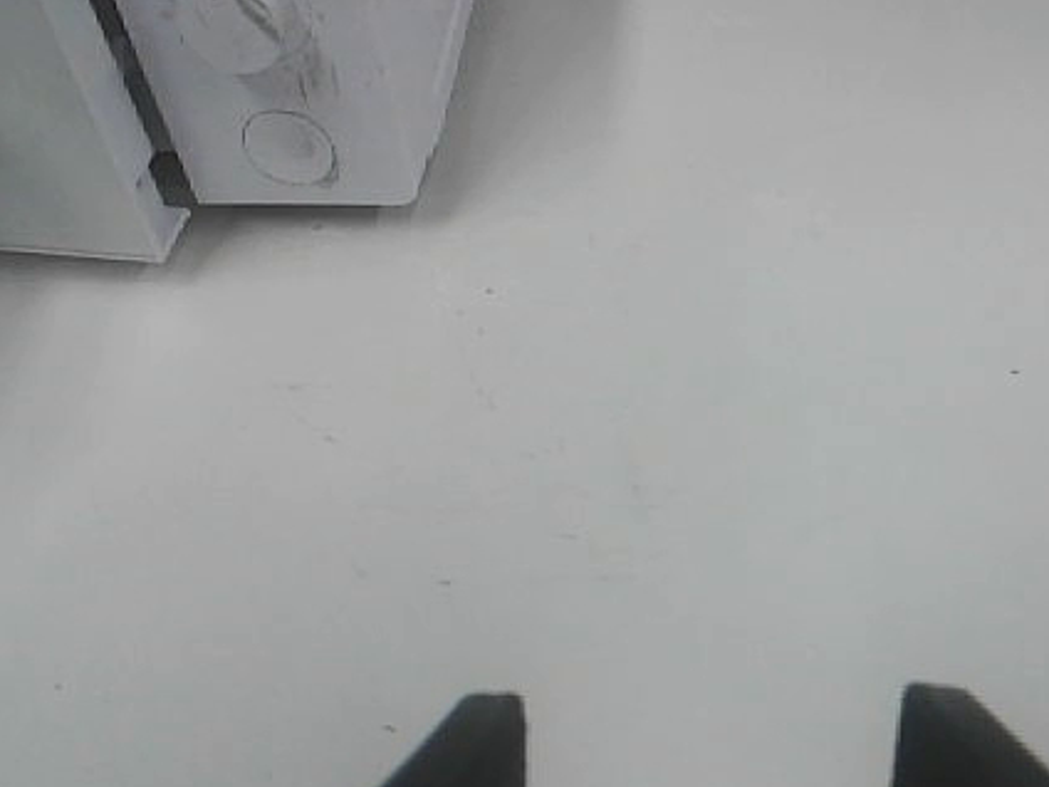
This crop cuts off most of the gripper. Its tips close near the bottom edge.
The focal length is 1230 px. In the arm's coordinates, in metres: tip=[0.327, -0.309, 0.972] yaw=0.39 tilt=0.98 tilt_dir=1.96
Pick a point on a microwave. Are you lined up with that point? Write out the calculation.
Microwave: at (288, 35)
Spot straight below the gripper: below the picture
Offset right in the picture ≈ -0.145 m
Offset up in the picture ≈ 0.343 m
Picture right, in the arm's axes = (cos(yaw), sin(yaw)) = (cos(0.39), sin(0.39)) = (0.925, 0.380)
Picture up, in the arm's axes = (-sin(yaw), cos(yaw)) = (-0.380, 0.925)
Move = offset right × picture right + offset up × picture up = -0.145 × (0.925, 0.380) + 0.343 × (-0.380, 0.925) = (-0.264, 0.262) m
Goal = tip + move = (0.327, -0.309) + (-0.264, 0.262) = (0.063, -0.047) m
Distance to move = √((-0.264)² + 0.262²) = 0.372 m
Lined up (within 0.02 m)? 0.372 ≥ 0.02, so no
